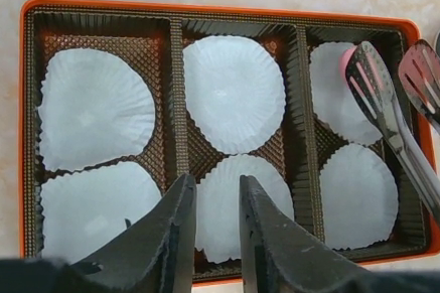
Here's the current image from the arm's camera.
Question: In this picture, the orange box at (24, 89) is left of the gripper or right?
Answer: Left, I think.

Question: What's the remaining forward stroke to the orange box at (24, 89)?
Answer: Roughly 4.9 inches ahead of the tips.

